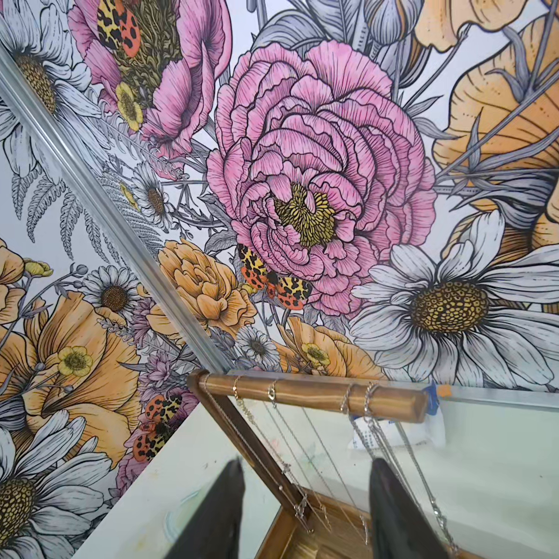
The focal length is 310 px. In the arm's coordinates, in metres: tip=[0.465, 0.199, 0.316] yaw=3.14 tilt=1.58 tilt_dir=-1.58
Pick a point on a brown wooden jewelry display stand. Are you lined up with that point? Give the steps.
Brown wooden jewelry display stand: at (292, 540)
Where the gripper would land if lowered straight down: below the picture
Gap right in the picture ≈ -0.176 m
Gap up in the picture ≈ 0.168 m
Picture right, in the arm's axes = (cos(yaw), sin(yaw)) = (cos(3.14), sin(3.14)) = (-1.000, 0.002)
Picture up, in the arm's axes = (-sin(yaw), cos(yaw)) = (-0.002, -1.000)
Move = gap right · picture right + gap up · picture up = -0.176 · (-1.000, 0.002) + 0.168 · (-0.002, -1.000) = (0.176, -0.168) m
Goal = tip + move = (0.465, 0.199) + (0.176, -0.168) = (0.641, 0.031) m
Distance to move = √(0.176² + (-0.168)²) = 0.243 m
Lined up (within 0.02 m)? 0.243 ≥ 0.02, so no
